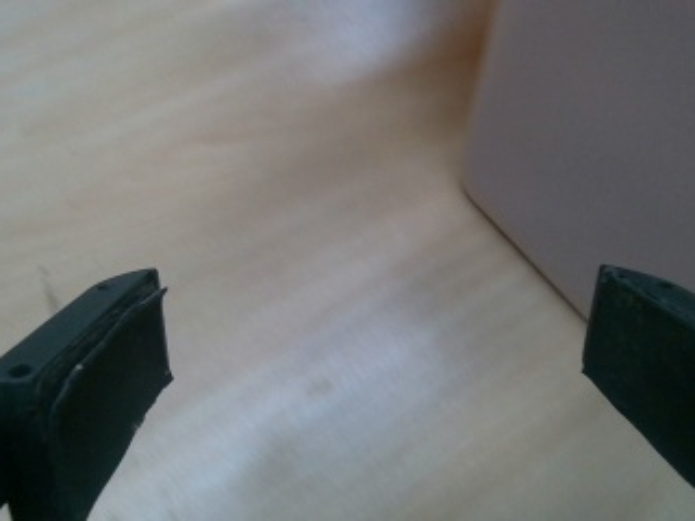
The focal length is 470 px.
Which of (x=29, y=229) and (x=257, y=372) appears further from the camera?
(x=29, y=229)

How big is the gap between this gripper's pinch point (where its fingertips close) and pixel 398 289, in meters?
0.070

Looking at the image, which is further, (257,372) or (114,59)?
(114,59)

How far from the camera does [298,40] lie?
9.73 inches

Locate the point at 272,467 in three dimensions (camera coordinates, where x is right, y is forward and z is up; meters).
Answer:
(-0.025, 0.153, -0.068)

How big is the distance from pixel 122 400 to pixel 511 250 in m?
0.155

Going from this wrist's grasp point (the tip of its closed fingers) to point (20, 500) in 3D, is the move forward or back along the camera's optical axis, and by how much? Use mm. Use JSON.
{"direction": "back", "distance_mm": 55}

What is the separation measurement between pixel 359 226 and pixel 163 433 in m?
0.106

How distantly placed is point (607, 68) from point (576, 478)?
0.402 feet

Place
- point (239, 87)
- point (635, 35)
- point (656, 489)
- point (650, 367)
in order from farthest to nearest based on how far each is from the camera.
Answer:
1. point (239, 87)
2. point (656, 489)
3. point (635, 35)
4. point (650, 367)

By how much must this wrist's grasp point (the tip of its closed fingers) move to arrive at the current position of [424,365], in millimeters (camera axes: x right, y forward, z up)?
(23, 55, -30)

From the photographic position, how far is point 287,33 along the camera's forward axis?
250 millimetres

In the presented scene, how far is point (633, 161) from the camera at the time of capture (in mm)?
127

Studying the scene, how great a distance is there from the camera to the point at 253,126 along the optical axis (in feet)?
0.721

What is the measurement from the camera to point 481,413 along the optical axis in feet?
0.530

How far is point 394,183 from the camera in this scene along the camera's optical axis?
20.4 cm

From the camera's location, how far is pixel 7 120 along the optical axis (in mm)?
223

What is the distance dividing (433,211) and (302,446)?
10.5 centimetres

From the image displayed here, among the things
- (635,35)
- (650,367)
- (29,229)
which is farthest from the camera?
(29,229)

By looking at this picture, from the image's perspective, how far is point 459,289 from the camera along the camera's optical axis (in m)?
0.182

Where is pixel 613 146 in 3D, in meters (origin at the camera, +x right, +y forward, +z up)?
(0.072, 0.130, 0.031)

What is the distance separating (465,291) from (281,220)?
0.079 m

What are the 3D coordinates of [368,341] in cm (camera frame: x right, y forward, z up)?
(0.7, 17.3, -3.0)

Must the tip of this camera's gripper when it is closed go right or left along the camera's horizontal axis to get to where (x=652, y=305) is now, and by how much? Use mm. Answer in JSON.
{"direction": "right", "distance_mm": 46}

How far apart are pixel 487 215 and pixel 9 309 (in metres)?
0.194

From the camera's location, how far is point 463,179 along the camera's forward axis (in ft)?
0.648

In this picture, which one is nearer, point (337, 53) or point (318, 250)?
point (318, 250)
